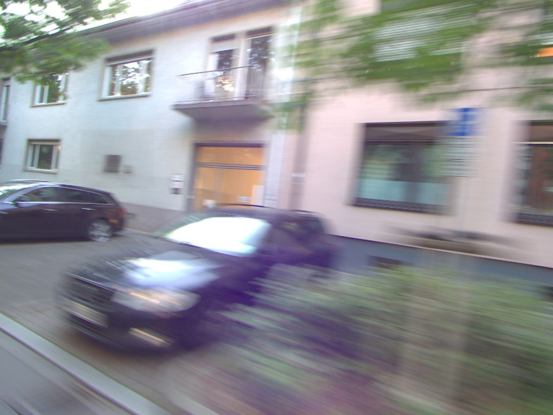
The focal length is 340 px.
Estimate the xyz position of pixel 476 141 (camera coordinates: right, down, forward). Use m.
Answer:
(1.47, -0.47, 2.62)

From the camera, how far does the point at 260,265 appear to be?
4001mm

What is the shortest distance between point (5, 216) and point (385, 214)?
8.43m

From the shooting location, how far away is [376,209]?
8.17 metres

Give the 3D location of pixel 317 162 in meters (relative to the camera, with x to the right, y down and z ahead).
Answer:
(1.05, -1.13, 8.97)

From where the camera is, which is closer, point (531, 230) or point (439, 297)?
point (439, 297)

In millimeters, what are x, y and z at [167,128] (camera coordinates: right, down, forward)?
(-3804, -2659, 11776)

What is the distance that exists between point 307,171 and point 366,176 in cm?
152

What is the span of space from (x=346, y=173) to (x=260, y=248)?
5092 mm

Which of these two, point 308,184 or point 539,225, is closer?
point 539,225

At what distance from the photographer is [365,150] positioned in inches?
357

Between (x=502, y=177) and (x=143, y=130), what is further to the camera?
(x=143, y=130)

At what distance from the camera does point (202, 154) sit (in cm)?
1183

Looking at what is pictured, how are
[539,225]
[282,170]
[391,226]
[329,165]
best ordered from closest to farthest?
1. [539,225]
2. [391,226]
3. [329,165]
4. [282,170]

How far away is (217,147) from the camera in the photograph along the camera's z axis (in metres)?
11.1

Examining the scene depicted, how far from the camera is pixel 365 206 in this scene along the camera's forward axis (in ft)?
27.2

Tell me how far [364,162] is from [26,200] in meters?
8.11

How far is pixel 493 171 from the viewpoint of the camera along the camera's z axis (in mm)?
7162

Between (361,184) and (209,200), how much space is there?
5.72 metres

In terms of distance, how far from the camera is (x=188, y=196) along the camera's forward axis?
36.7ft

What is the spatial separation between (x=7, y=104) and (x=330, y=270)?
2136cm

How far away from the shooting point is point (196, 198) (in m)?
11.4

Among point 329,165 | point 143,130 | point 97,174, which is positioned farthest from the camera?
point 97,174
